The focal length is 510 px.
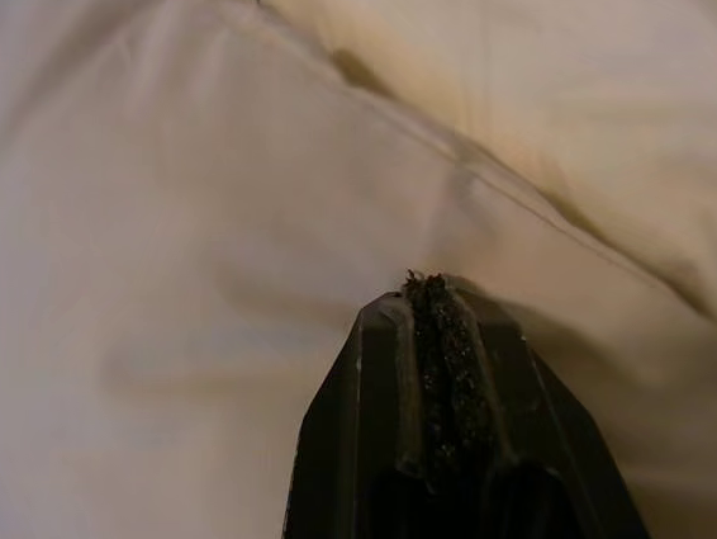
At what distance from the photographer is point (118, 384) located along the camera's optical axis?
0.106 m

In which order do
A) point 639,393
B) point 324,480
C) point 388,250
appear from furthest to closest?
point 388,250 > point 639,393 > point 324,480

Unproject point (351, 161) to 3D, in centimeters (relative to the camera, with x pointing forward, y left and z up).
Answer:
(11.8, 0.2, 2.5)

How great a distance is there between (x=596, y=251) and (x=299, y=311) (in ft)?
0.195

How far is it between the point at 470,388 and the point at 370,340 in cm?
1.6

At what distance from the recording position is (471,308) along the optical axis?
8.2cm

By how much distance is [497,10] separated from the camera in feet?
0.423

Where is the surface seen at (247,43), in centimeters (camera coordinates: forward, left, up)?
(14.6, 3.1, 6.4)

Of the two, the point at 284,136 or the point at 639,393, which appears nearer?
the point at 639,393

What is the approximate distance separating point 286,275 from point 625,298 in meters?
0.065

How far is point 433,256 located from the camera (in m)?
0.104

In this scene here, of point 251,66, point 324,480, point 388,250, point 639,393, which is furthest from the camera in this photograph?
point 251,66

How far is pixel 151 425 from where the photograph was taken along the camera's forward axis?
0.101 m

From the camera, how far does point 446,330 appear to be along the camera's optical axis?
77 millimetres

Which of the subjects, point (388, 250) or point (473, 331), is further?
point (388, 250)

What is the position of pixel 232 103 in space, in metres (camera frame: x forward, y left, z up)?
(0.131, 0.032, 0.042)

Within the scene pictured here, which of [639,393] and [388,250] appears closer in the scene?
[639,393]

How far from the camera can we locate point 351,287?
104mm

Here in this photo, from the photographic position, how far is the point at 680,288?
9.5cm

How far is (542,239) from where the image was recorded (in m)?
0.101

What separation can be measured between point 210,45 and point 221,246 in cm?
6.9

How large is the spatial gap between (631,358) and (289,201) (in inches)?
2.92

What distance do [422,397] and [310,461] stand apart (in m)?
0.016
